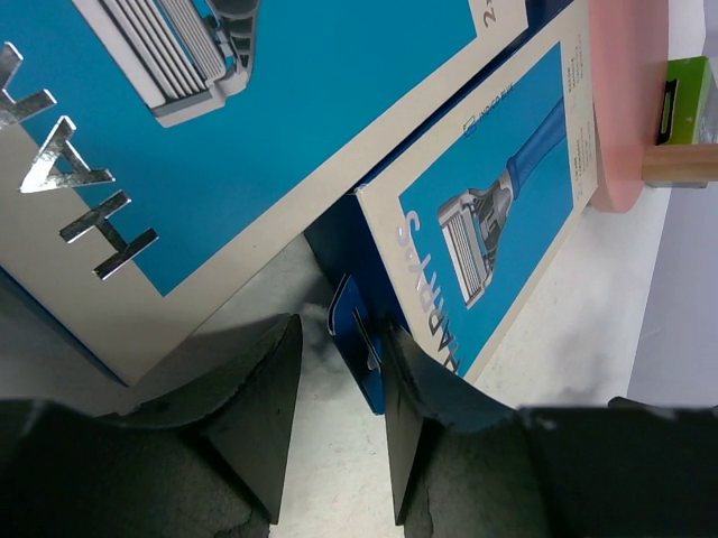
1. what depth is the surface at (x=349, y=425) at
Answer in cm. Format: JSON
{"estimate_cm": 18.6}
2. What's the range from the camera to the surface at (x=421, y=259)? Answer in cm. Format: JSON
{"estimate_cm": 14.7}
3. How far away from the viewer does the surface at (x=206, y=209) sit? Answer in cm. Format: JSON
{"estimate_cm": 8.8}
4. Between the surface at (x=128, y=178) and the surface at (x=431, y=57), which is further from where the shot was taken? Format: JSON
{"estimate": "surface at (x=431, y=57)"}
